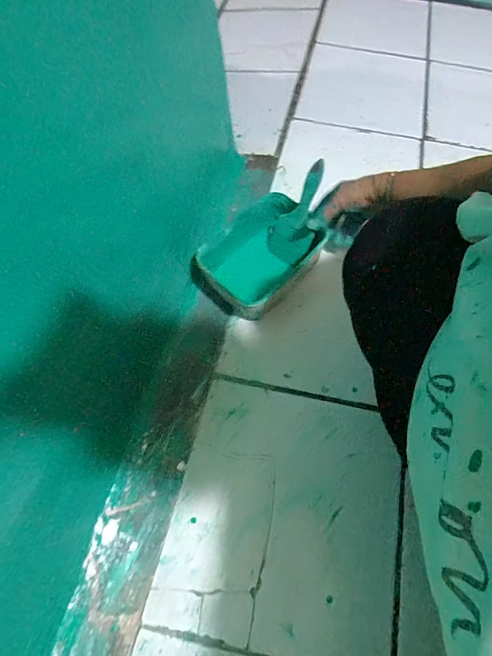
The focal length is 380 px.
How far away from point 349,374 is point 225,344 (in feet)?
0.69

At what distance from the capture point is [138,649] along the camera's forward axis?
0.51m

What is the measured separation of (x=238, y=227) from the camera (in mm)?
673

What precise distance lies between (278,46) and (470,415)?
1161 mm

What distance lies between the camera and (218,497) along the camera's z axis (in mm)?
558

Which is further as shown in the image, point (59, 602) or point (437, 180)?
point (59, 602)

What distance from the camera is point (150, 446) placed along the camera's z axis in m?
0.58

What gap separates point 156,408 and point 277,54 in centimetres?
101.0

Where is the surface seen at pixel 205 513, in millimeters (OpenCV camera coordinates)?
(-49, 243, 551)

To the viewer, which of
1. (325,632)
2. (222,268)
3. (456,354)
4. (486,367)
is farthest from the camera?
(222,268)

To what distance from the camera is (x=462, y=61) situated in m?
0.91

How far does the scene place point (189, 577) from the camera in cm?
52.8

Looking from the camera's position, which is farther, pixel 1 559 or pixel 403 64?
pixel 403 64

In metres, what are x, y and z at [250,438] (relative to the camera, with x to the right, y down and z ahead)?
(0.013, 0.158, 0.583)

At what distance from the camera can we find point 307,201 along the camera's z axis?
2.004 ft

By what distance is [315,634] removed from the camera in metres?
0.50

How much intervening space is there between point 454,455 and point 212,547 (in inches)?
16.74

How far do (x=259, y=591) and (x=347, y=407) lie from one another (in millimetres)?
258

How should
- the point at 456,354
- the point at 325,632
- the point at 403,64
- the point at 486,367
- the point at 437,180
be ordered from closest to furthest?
the point at 486,367 < the point at 456,354 < the point at 437,180 < the point at 325,632 < the point at 403,64

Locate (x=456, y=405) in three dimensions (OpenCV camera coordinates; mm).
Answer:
(120, 42, 206)

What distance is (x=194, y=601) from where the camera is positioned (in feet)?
1.70

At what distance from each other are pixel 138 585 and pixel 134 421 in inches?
7.78
